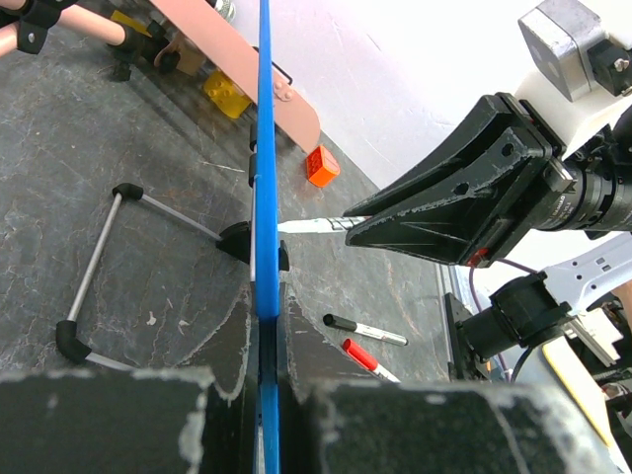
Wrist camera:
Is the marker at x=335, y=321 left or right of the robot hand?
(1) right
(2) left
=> 1
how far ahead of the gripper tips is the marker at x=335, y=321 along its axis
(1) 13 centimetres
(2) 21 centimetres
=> 1
